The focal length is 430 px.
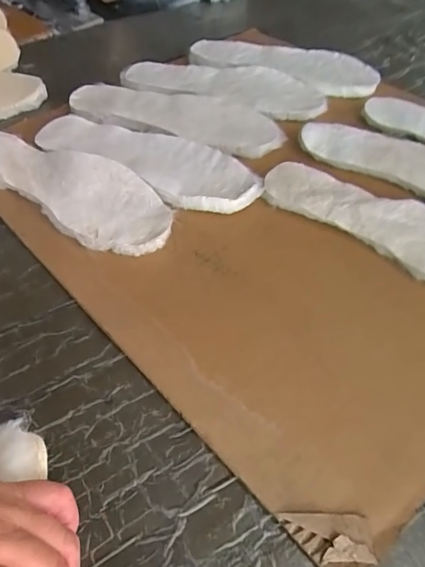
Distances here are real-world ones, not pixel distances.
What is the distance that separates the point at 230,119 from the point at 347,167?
0.507ft

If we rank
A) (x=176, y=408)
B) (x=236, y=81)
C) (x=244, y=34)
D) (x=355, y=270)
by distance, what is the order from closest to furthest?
(x=176, y=408) → (x=355, y=270) → (x=236, y=81) → (x=244, y=34)

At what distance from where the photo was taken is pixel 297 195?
1.464 ft

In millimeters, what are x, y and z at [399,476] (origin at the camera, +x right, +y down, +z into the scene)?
(127, 132, 298)

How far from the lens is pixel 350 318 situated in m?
0.375

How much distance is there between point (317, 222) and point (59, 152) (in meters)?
0.302

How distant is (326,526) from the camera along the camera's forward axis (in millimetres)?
274

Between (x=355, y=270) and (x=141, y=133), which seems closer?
(x=355, y=270)

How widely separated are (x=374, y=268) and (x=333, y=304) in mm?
62

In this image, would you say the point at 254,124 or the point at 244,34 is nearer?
the point at 254,124

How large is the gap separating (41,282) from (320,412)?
27.6 cm

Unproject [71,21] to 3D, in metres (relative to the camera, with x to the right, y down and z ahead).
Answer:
(-0.274, -0.506, 0.811)

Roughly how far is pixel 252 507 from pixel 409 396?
0.483ft

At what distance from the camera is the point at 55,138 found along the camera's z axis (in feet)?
1.698

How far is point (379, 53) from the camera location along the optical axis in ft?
2.294

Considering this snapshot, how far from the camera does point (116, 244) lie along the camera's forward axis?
0.408 metres

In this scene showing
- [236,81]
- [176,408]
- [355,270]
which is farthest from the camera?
[236,81]

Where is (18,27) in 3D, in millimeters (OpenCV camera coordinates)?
(-346, -457, 744)

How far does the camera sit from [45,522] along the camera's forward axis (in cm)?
21.4

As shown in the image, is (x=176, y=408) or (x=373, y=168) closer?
(x=176, y=408)

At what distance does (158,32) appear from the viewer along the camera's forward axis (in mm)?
775

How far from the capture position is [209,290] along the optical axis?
0.392 metres

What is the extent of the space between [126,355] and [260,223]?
19.7 cm
